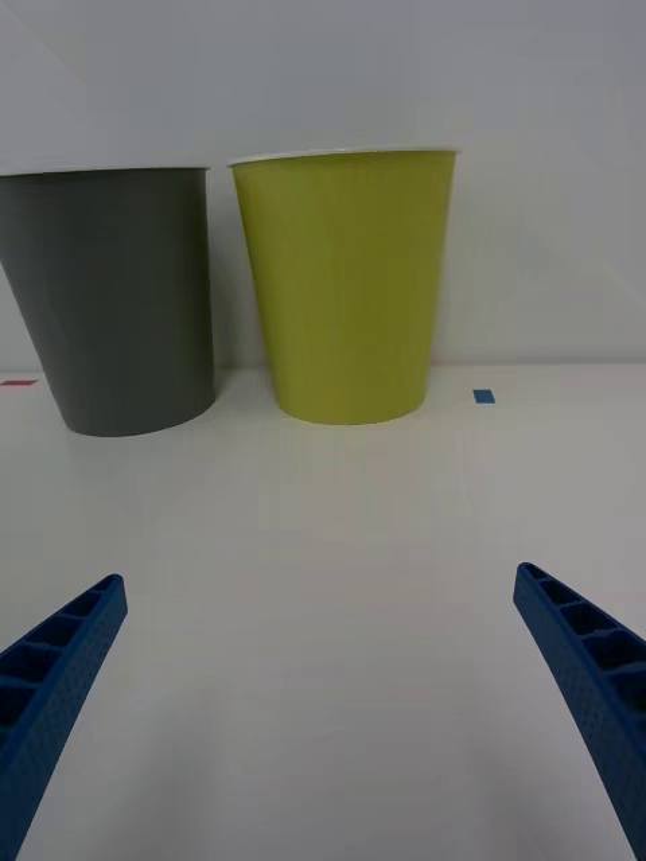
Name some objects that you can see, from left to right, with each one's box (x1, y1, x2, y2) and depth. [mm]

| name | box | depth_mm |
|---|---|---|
| dark gray paper cup | [0, 168, 215, 436] | 423 |
| yellow-green paper cup | [231, 149, 456, 424] | 420 |

